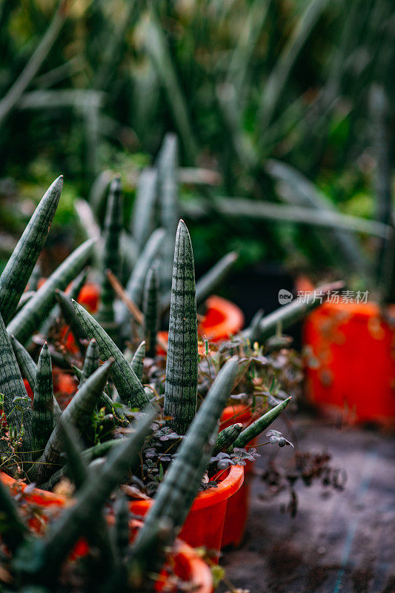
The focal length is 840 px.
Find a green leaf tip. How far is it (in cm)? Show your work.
Pixel: (120, 362)
Edges: (74, 300), (143, 408)
Span in the image = √((143 - 74)² + (408 - 300)²) = 128 px
Real span ≈ 10.0 cm
Distance = focal length · real span / span in the image = 840 · 10.0 / 128 = 65.6 cm
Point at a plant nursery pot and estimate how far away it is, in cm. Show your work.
Pixel: (244, 491)
Edges: (235, 546), (239, 404)
Span in the image = √((239 - 235)² + (546 - 404)²) = 142 px
Real span ≈ 14.7 cm
Distance = focal length · real span / span in the image = 840 · 14.7 / 142 = 87.0 cm
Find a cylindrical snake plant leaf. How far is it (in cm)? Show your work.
Pixel: (181, 337)
Edges: (180, 434), (183, 222)
Span in the image = √((183 - 180)² + (434 - 222)²) = 212 px
Real span ≈ 16.5 cm
Distance = focal length · real span / span in the image = 840 · 16.5 / 212 = 65.4 cm
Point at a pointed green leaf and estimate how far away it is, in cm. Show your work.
Pixel: (189, 462)
Edges: (137, 554), (236, 358)
Span in the image = √((236 - 137)² + (554 - 358)²) = 220 px
Real span ≈ 14.3 cm
Distance = focal length · real span / span in the image = 840 · 14.3 / 220 = 54.6 cm
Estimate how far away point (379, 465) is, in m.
1.118
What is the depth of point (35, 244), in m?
0.710
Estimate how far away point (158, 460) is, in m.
0.644
